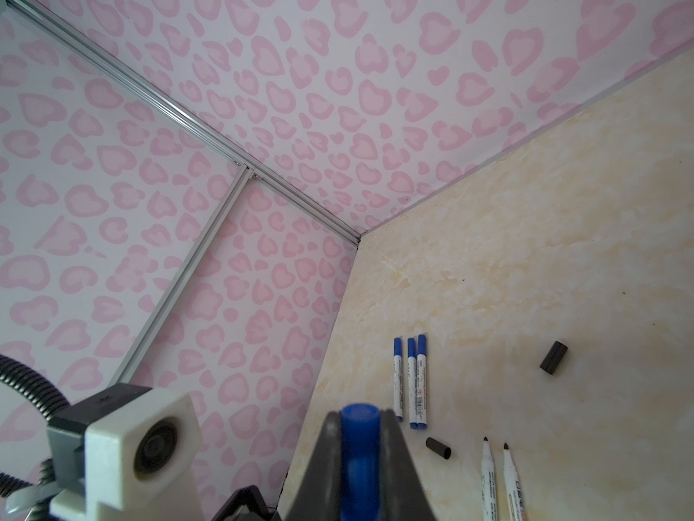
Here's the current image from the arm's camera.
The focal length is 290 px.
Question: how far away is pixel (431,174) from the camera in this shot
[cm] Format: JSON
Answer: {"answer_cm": 70.3}

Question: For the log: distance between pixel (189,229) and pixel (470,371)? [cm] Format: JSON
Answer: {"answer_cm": 71.0}

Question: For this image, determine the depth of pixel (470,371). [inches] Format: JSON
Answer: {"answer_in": 15.9}

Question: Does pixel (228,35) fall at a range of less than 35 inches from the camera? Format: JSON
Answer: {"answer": true}

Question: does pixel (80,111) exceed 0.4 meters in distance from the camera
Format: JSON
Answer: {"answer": true}

